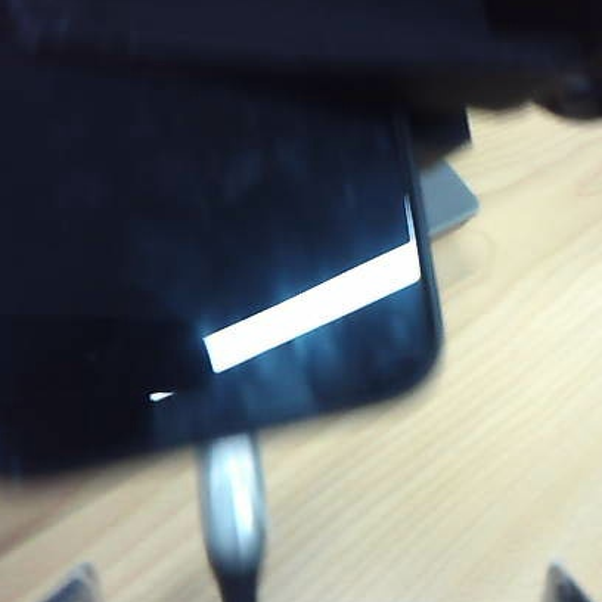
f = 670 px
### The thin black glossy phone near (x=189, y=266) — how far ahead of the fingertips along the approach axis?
Roughly 24 millimetres.

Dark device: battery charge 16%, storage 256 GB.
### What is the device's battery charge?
16%

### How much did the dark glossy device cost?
Can't tell from the photo.

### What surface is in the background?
It is a light surface with wood grain.

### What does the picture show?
A blurry close-up of a dark, glossy device with a rounded corner reflecting a bright light, above a pale wooden surface with a shiny metallic object partly beneath it.

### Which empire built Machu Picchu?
The Inca Empire built Machu Picchu.

